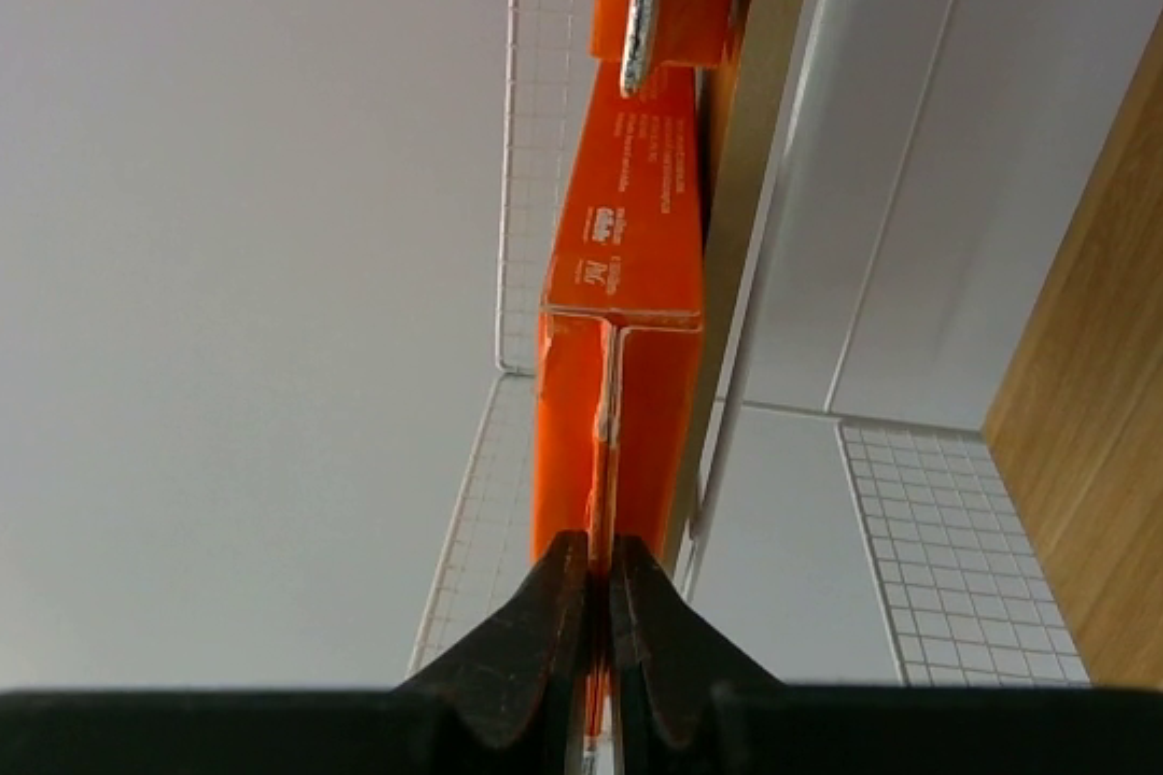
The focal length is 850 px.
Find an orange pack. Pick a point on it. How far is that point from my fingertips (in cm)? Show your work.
Where the fingertips would meet: pixel (586, 541), depth ≈ 14.9 cm
Orange pack: pixel (623, 285), depth ≈ 12.8 cm
Forward = object depth − fingertip depth = 12.8 − 14.9 = -2.1 cm
Right of the fingertips ≈ 0.6 cm
Down from the fingertips ≈ -4.1 cm
Straight-line distance = √(forward² + right² + down²) = √((-2.1)² + 0.6² + (-4.1)²) = 4.6 cm
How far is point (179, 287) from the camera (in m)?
0.401
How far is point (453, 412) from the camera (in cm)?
43.8
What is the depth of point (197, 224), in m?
0.381
